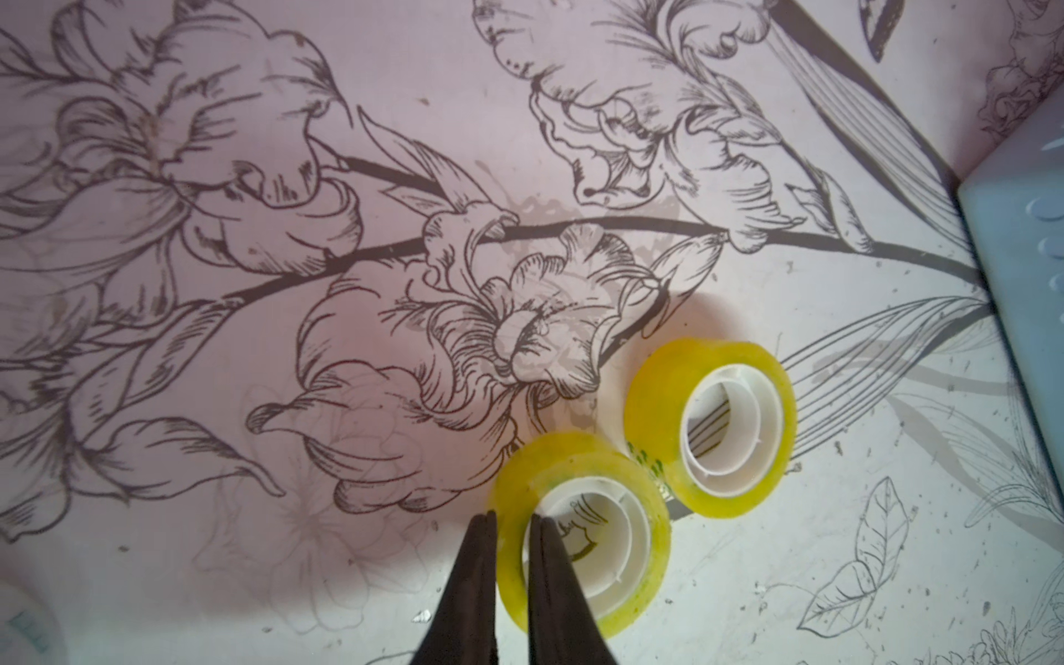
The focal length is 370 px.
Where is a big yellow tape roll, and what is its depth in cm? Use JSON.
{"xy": [711, 414], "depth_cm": 12.4}
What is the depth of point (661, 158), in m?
0.115
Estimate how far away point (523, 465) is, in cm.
9.8
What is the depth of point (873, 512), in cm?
14.5
